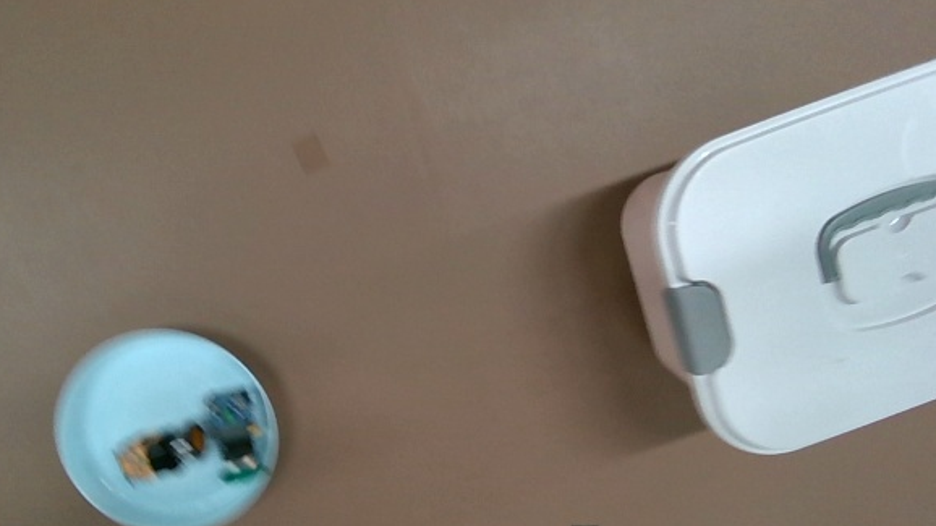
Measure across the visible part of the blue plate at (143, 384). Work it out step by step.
True span ≈ 18.9 cm
Edge pixels: (55, 432), (277, 432)
Span in pixels = 277 - 55 = 222 px
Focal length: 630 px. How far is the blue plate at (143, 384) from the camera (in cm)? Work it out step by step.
Distance from the camera = focal length × true span / span in pixels = 630 × 18.9 / 222 = 53.6 cm
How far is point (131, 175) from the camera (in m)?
0.524
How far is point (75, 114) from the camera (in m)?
0.513
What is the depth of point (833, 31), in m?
0.558
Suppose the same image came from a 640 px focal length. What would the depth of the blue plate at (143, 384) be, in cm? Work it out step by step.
Distance from the camera = focal length × true span / span in pixels = 640 × 18.9 / 222 = 54.5 cm
